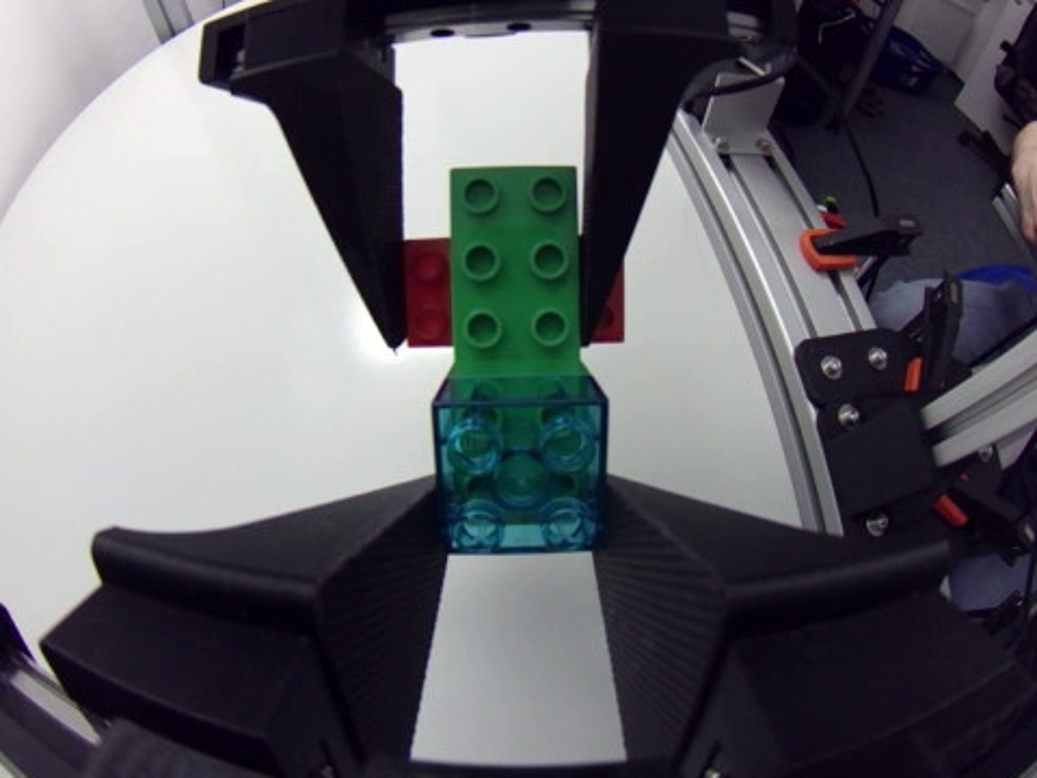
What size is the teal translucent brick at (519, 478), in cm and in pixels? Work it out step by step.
True size ≈ 3.4 cm
Edges: (519, 377), (519, 550)
Apparent size = 550 - 377 = 173 px
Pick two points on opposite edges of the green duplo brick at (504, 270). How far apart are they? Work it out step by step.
True size ≈ 3.0 cm
Edges: (452, 272), (577, 269)
Apparent size = √((577 - 452)² + (272 - 269)²) = 125 px
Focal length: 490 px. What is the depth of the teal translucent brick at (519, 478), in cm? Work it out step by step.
Distance from the camera = focal length × true size / apparent size = 490 × 3.4 / 173 = 9.6 cm
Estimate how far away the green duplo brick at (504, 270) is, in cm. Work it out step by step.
Distance from the camera = focal length × true size / apparent size = 490 × 3.0 / 125 = 11.8 cm
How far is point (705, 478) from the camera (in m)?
0.251
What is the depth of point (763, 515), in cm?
24.0
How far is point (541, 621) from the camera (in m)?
0.220
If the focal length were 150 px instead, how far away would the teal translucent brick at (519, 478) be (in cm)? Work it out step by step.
Distance from the camera = focal length × true size / apparent size = 150 × 3.4 / 173 = 2.9 cm
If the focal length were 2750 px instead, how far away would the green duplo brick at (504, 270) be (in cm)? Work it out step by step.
Distance from the camera = focal length × true size / apparent size = 2750 × 3.0 / 125 = 66.0 cm
